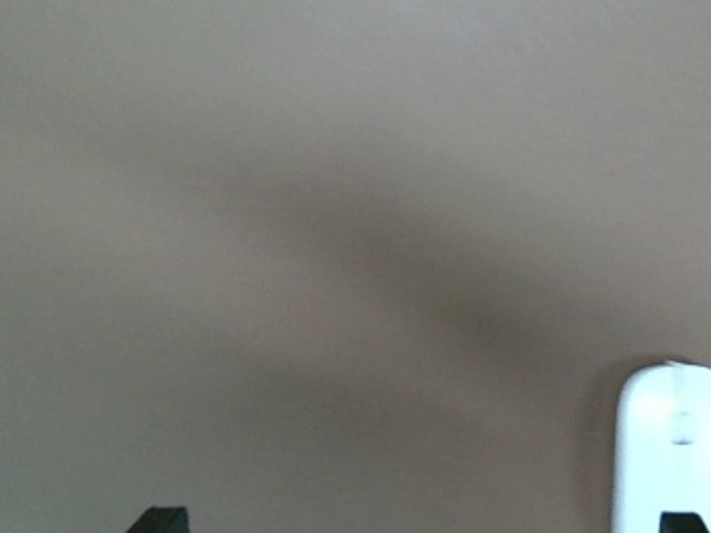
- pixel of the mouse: <679, 462>
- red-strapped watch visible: no
